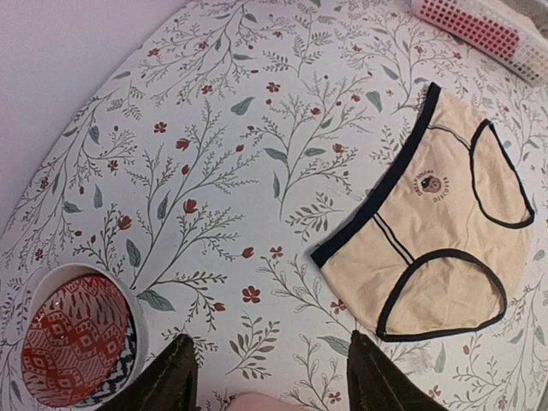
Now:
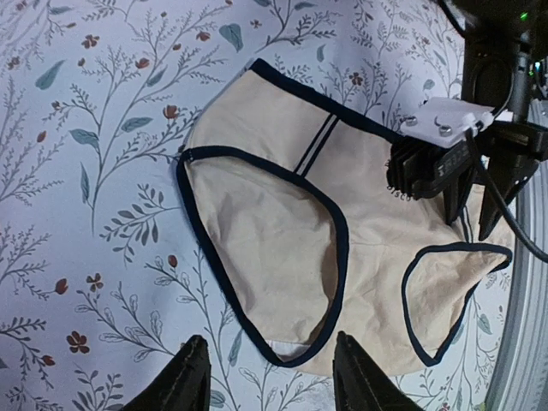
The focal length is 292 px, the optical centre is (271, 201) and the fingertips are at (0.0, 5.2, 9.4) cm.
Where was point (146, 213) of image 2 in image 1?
[320, 211]
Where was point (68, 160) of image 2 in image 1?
[263, 168]
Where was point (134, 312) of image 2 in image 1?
[302, 276]
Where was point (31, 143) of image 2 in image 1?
[230, 151]
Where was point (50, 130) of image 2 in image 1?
[248, 145]
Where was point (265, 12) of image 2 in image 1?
[395, 84]
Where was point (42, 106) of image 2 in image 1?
[239, 127]
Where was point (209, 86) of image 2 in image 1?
[362, 135]
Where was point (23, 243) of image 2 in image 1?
[218, 218]
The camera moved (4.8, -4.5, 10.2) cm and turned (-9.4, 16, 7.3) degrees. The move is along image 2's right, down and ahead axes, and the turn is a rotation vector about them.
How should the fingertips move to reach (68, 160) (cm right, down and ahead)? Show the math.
Same point in image 1: (263, 168)
Lens distortion: too large to triangulate
Depth ~ 17.1 cm
Right of the camera ~ -14.4 cm
Down from the camera ~ -2.9 cm
From the fingertips = (right, down, depth) - fingertips = (-14.4, -2.9, 17.1) - (0.0, 5.2, 9.4) = (-14.4, -8.1, 7.7) cm
If I closed now, would that point be between the fingertips? no
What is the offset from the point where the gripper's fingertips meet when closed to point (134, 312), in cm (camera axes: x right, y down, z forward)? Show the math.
Same point in image 1: (302, 276)
Lens distortion: too large to triangulate
Depth ~ 16.3 cm
Right of the camera ~ -8.8 cm
Down from the camera ~ 7.1 cm
From the fingertips = (right, down, depth) - fingertips = (-8.8, 7.1, 16.3) - (0.0, 5.2, 9.4) = (-8.8, 1.9, 6.9) cm
If I closed now, would that point be between the fingertips? no
